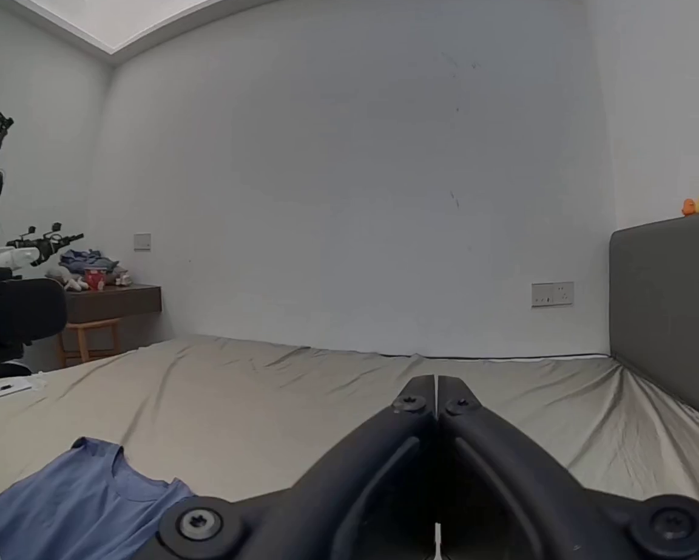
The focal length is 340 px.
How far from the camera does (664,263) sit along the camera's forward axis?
66.1cm

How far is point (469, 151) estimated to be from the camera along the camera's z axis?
4.138 feet

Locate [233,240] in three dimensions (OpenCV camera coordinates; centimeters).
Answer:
(-57.8, -17.7, 165.5)

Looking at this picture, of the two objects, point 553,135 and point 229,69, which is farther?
point 229,69

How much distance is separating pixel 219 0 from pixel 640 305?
2.54 meters

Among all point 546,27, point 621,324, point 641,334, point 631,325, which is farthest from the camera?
point 546,27

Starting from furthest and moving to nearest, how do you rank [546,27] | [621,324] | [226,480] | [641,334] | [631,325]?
[546,27] → [621,324] → [631,325] → [641,334] → [226,480]

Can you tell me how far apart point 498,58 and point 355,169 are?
0.81m

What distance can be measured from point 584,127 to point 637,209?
1.460 feet

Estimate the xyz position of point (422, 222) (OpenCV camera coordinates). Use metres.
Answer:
(0.289, -0.230, 1.347)

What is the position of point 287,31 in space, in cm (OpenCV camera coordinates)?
(-40.6, -127.7, 151.5)

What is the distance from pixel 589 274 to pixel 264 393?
1.27 m

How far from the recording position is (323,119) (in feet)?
4.80

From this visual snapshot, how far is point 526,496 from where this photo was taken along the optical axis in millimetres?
53

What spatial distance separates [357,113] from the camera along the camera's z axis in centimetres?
140.9

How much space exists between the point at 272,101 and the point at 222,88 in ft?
1.24

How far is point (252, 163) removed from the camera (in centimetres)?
159.8

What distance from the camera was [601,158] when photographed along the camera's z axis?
1.07 m

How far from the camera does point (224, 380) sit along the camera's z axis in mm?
1130

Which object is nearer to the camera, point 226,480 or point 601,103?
point 226,480

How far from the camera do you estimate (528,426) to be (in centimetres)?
70.0

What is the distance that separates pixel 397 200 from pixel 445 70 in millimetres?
624

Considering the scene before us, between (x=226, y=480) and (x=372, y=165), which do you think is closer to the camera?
(x=226, y=480)
